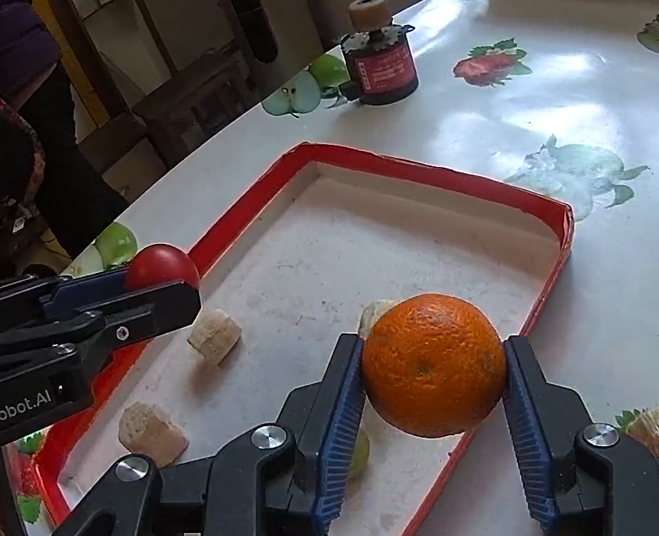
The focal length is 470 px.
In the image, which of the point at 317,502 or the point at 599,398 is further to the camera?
the point at 599,398

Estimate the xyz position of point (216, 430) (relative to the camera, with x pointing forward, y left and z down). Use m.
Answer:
(0.242, 0.064, 0.088)

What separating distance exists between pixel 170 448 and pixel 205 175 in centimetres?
24.1

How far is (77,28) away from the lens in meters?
1.57

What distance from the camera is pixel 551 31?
15.19 inches

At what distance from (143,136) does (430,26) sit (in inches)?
59.40

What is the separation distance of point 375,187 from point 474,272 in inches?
3.91

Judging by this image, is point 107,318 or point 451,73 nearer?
point 107,318

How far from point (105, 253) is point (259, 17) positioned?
1.72 meters

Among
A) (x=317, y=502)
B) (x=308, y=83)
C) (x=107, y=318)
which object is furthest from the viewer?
(x=308, y=83)

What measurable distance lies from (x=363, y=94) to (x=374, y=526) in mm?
338

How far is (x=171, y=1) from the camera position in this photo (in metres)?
1.74

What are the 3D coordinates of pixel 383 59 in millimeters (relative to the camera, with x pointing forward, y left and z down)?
(360, -40, -172)

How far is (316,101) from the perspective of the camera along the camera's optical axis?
42.3 cm

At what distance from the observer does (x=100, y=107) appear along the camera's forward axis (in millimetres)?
1848

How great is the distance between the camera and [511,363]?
3.99 inches

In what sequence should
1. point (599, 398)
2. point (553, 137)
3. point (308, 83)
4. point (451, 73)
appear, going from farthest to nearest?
point (308, 83) → point (451, 73) → point (553, 137) → point (599, 398)

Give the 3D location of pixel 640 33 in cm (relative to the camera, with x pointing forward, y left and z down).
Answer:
(33.9, -29.4, -22.9)

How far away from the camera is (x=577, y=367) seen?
19.1 centimetres

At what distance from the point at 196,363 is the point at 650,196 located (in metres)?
0.29

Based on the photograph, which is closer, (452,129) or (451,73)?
(452,129)

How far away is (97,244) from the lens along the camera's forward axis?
37.9 centimetres

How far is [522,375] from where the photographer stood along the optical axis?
9.5 centimetres
